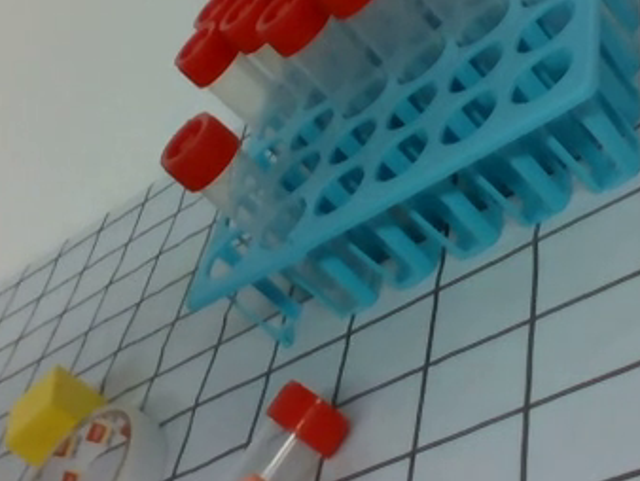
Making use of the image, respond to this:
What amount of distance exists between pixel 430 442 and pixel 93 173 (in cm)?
45.9

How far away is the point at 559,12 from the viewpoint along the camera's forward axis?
437 mm

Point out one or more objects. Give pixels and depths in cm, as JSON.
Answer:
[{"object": "yellow cube", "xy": [53, 411], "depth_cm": 56.1}]

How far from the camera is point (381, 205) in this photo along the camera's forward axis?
43.0cm

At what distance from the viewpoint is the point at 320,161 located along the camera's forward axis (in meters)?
0.486

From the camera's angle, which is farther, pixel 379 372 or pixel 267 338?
pixel 267 338

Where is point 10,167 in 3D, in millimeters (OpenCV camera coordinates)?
(-215, -51, 806)

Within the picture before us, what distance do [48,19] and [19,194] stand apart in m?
0.151

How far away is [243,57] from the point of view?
522 millimetres

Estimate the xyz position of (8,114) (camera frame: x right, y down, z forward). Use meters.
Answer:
(-0.208, -0.085, 0.775)

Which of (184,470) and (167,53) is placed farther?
(167,53)

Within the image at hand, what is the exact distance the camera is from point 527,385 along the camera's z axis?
1.270 ft

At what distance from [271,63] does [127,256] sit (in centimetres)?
24.9

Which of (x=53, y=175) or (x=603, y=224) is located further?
(x=53, y=175)

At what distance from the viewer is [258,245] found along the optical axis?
0.474 metres

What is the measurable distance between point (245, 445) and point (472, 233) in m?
0.132

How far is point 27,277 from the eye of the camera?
32.89 inches

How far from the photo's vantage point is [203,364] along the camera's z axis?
0.558 meters
